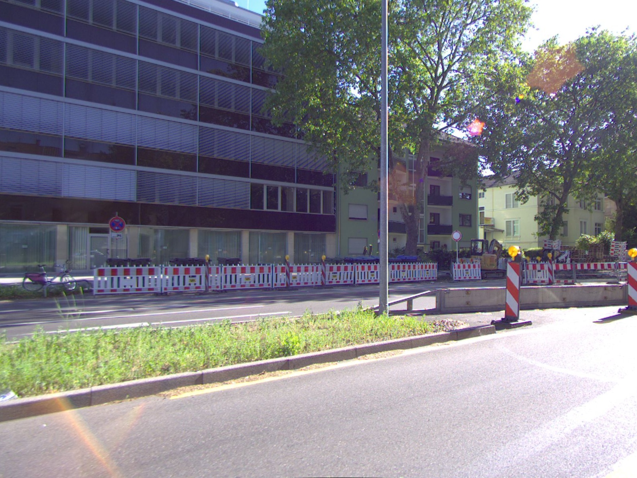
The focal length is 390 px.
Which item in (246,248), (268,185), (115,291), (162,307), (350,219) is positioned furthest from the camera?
(350,219)

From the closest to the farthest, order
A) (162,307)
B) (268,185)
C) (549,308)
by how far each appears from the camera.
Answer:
(549,308) → (162,307) → (268,185)

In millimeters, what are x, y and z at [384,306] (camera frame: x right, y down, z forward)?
(1305, 1275, 7678)

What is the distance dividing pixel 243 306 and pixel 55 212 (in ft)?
59.7

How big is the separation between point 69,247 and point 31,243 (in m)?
1.72

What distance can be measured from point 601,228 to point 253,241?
42.4m

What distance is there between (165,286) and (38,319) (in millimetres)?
6478

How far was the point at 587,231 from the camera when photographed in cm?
5104

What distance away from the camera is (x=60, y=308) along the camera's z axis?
10444mm

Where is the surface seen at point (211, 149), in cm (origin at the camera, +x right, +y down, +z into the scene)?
(-716, -576, 2689)

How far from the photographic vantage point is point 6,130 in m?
21.8

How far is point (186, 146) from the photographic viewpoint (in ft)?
85.7

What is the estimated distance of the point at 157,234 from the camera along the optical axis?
26.2m

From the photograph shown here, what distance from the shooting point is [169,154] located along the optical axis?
2580 cm

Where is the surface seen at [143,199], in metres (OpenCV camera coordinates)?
(-10.70, -2.34, 24.84)

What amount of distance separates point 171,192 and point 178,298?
14576 millimetres

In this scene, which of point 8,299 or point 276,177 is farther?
point 276,177

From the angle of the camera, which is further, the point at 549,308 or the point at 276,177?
the point at 276,177

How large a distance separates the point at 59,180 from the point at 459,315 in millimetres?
23157

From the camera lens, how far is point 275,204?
119 feet

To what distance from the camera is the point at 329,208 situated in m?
31.8

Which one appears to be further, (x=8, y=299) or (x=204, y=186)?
(x=204, y=186)

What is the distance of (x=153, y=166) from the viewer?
82.2 feet
